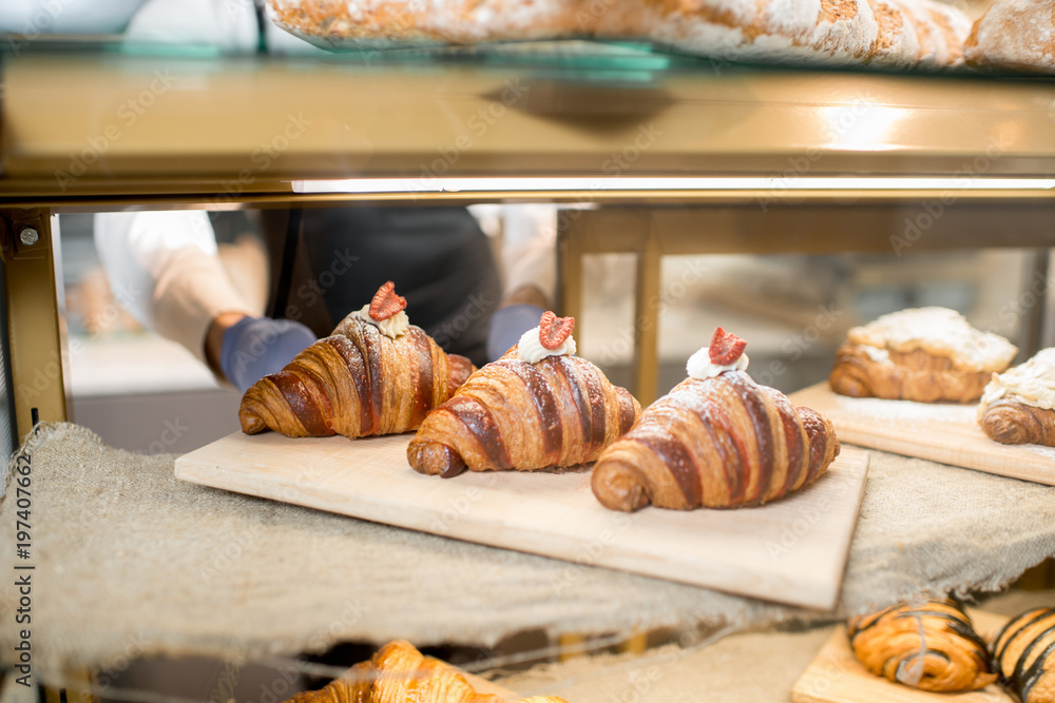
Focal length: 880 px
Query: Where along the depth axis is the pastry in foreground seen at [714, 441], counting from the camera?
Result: 20.8 inches
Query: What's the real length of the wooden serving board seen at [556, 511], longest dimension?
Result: 16.3 inches
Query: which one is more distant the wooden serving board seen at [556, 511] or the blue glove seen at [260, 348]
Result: The blue glove
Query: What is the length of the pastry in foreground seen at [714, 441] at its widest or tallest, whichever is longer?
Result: 5.7 inches
